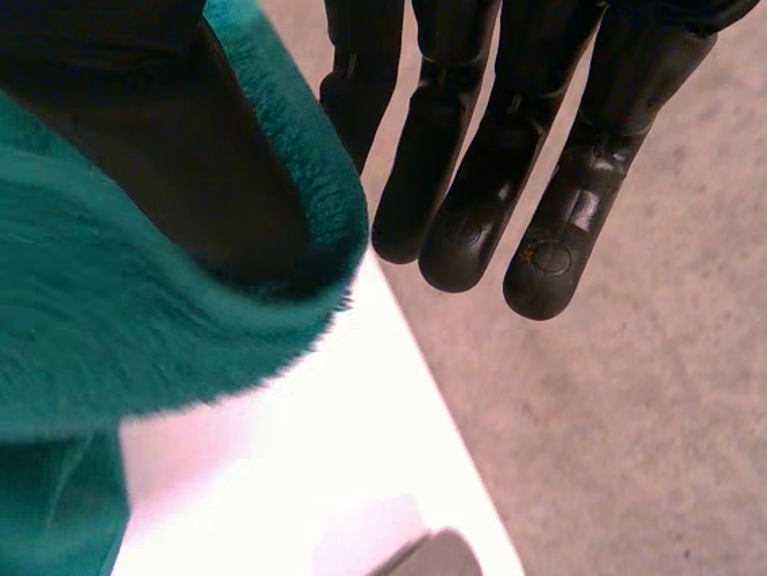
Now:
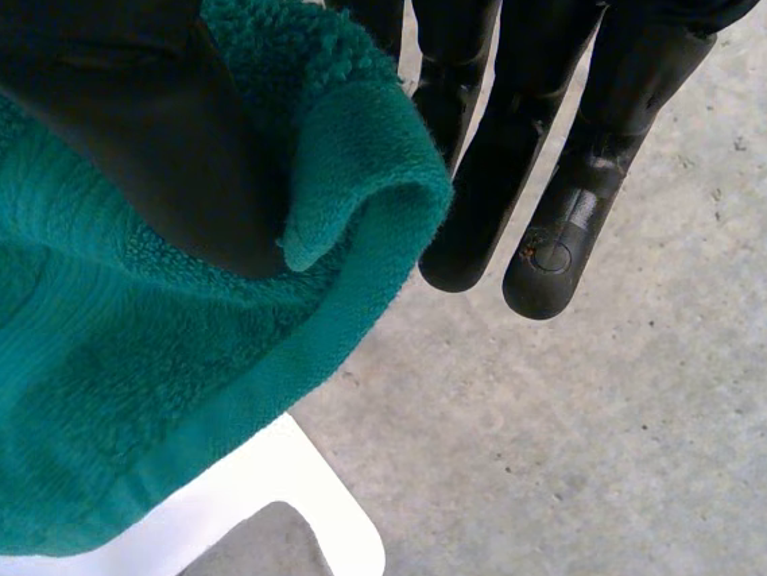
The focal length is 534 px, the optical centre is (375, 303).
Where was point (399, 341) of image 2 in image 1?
[592, 390]
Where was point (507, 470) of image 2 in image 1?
[686, 555]
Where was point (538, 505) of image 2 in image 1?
out of view
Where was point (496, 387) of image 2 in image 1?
[694, 465]
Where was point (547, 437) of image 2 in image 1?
[745, 535]
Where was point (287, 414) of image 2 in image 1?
[456, 433]
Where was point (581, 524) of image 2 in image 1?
out of view
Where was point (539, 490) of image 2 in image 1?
out of view
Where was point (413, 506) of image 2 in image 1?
[567, 558]
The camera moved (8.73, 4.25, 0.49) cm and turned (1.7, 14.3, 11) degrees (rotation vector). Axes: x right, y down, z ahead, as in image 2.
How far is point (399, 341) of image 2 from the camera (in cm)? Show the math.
Same point in image 1: (592, 390)
Lens distortion: small
With the camera's turn undone = (592, 390) rotated by (-1.7, -14.3, -11) degrees = (463, 372)
Shift in x = 463 − 399 = 64 px
Pixels from centre = 463 − 375 = 88 px
Depth = (focal length × move right − pixels from centre × move ahead) / shift = (534 × 8.73 − 88 × 0.49) / 64 = (4661.82 − 43.12) / 64 = 4618.7 / 64 = 72.2 cm
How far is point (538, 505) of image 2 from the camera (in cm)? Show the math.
Same point in image 1: out of view, so can't triangulate
Estimated depth ≈ 71.1 cm
